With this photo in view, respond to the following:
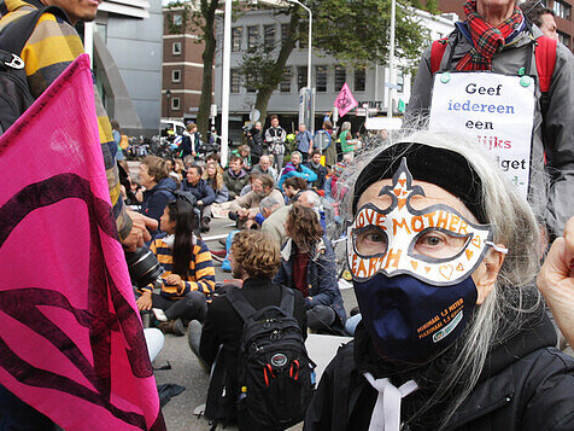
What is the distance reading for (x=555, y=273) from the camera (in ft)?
3.86

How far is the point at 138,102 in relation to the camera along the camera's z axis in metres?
36.8

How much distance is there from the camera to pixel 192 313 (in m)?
6.36

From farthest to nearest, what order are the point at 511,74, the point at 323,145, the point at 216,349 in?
1. the point at 323,145
2. the point at 216,349
3. the point at 511,74

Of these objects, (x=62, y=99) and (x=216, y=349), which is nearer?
(x=62, y=99)

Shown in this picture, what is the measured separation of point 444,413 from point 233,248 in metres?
3.88

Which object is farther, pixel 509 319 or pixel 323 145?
pixel 323 145

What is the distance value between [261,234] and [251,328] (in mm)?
664

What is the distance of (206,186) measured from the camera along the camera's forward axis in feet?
46.8

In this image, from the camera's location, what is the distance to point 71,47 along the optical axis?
2.68m

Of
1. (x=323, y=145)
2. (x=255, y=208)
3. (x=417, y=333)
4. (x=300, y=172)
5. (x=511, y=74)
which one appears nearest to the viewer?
(x=417, y=333)

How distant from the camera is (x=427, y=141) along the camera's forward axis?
1.69 meters

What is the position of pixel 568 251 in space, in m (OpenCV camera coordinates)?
(0.44, 0.06, 1.15)

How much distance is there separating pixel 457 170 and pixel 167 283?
18.3 feet

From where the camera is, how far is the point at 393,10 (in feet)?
104

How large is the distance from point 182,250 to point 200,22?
37.9m

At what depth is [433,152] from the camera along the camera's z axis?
5.49 feet

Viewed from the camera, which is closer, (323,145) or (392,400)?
(392,400)

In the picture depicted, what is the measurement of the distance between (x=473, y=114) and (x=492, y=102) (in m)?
0.09

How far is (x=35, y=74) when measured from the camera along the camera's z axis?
2.59 metres

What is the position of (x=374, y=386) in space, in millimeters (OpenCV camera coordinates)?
(189, 363, 1615)

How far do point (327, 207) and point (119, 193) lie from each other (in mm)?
5534

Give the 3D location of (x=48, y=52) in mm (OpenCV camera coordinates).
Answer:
(-763, -534, 2583)
